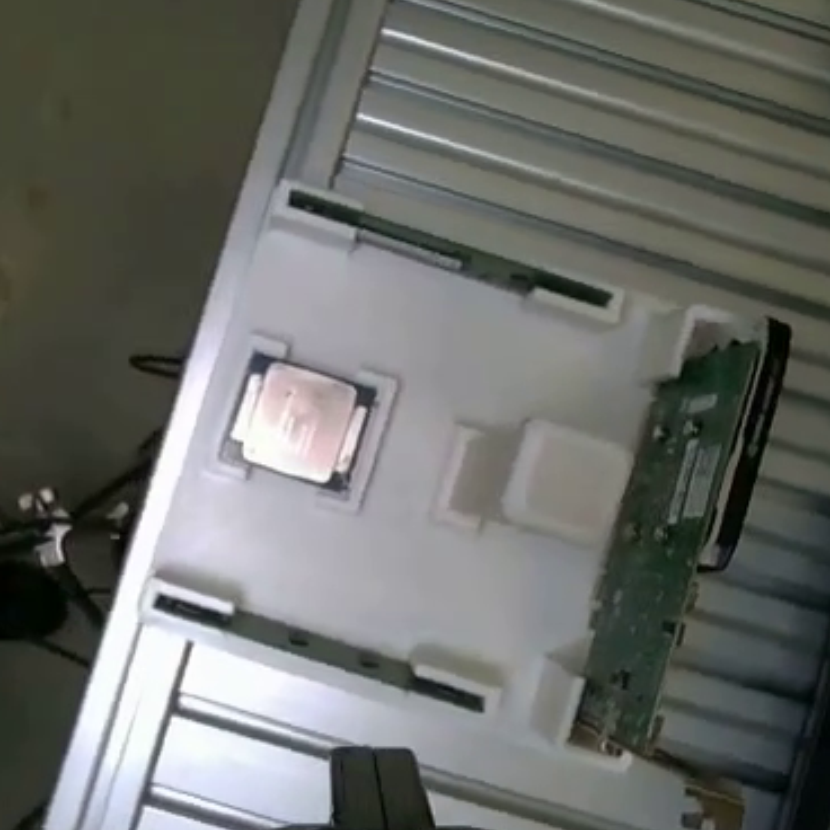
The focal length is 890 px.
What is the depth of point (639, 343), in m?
0.37
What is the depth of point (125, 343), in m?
1.24
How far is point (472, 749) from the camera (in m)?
0.37
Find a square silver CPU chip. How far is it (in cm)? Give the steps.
Pixel: (301, 418)
Endpoints: (239, 405), (360, 441)
Span in the image = √((360 - 239)² + (441 - 405)²) = 126 px
Physical span ≈ 5.1 cm
Depth = focal length × physical span / span in the image = 890 × 5.1 / 126 = 36.0 cm
